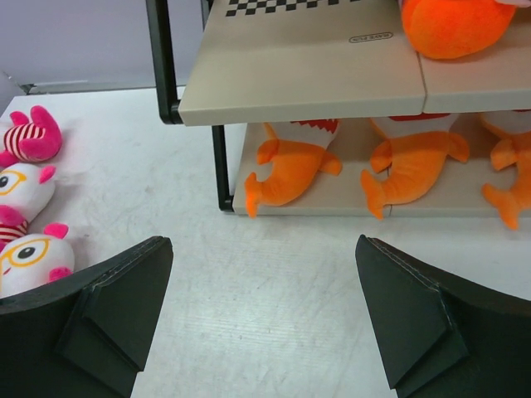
Operator: Reading this image like a line of English text, which would you reach first, the stuffed toy located at (295,147) or the black shelf post located at (168,99)?
Robot: The black shelf post.
Operator: If this photo were mirrored left to right, would the orange shark located at (509,124) end up on the right half?
Robot: No.
Operator: If someone named the wrong side of the orange shark located at (509,124) for the black shelf post located at (168,99) from the camera's view, which side would a correction say: left or right?
Robot: Left.
